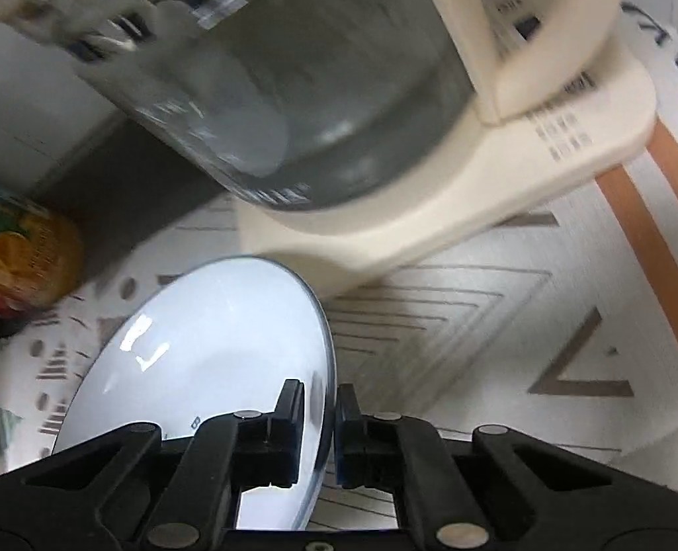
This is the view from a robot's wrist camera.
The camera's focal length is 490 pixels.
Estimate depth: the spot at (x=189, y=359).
About 212 millimeters
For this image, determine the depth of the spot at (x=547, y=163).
About 193 millimeters
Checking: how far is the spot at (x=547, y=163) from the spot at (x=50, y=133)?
About 346 millimeters
